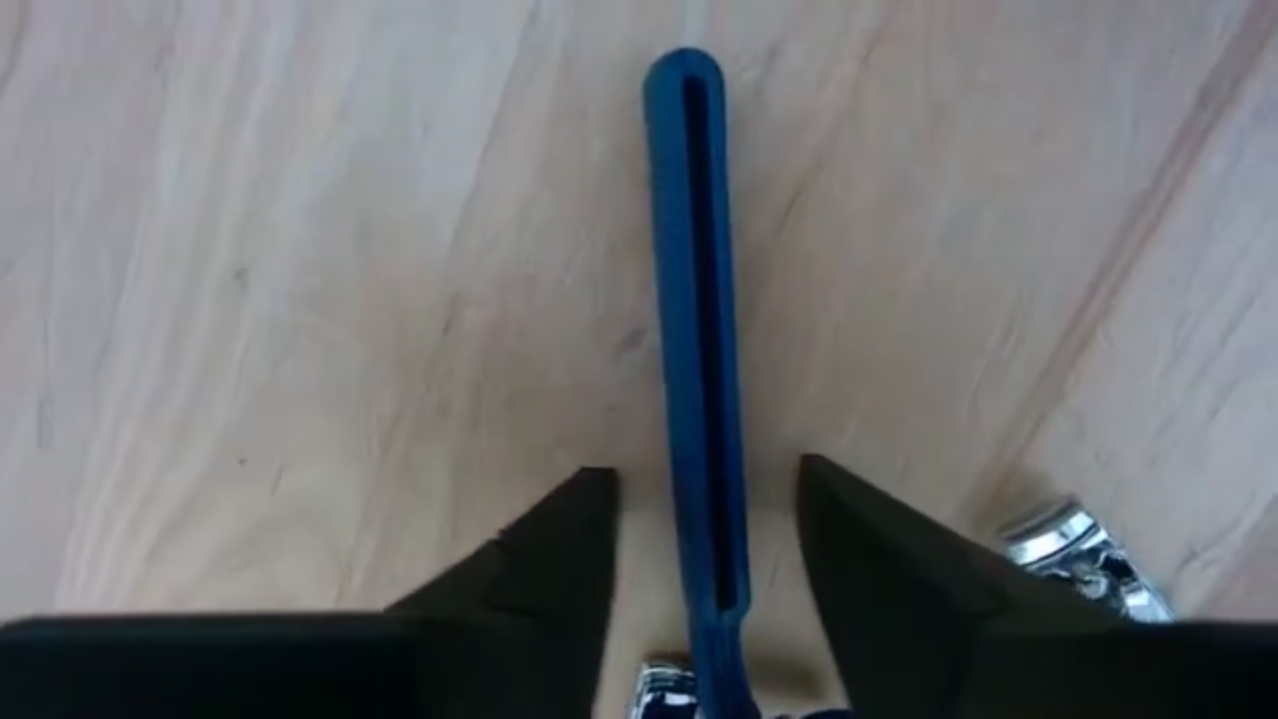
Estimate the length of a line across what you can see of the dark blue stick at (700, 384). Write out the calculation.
Physical size: about 1.0 cm
Opposite edges: (666, 386), (737, 382)
Apparent size = sqrt((737 - 666)^2 + (386 - 382)^2) = 71 px
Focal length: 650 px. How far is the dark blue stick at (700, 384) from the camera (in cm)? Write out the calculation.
Depth = focal length * physical size / apparent size = 650 * 1.0 / 71 = 9.2 cm
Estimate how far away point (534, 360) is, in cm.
9.1
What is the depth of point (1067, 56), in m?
0.08
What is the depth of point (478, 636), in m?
0.04
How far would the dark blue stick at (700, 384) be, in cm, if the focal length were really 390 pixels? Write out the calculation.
Depth = focal length * physical size / apparent size = 390 * 1.0 / 71 = 5.5 cm
